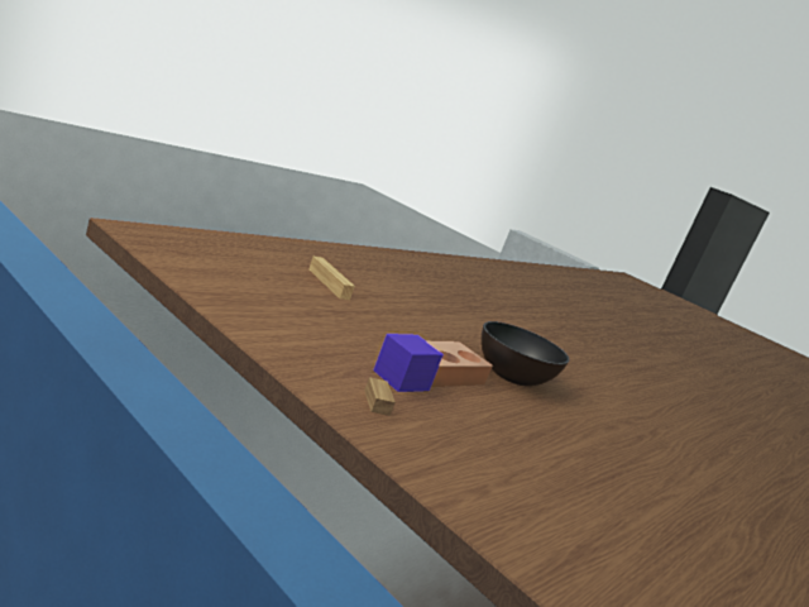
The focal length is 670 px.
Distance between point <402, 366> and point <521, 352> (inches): 11.5
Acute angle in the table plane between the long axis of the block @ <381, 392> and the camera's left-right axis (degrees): 78
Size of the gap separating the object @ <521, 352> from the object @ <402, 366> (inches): 5.2
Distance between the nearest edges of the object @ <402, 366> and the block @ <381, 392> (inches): 1.0
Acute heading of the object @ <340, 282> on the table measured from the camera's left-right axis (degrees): 58
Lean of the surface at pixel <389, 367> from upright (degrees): 0
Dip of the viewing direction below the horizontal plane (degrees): 16
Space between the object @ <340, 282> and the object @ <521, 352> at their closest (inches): 8.1
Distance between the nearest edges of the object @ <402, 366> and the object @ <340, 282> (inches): 8.8
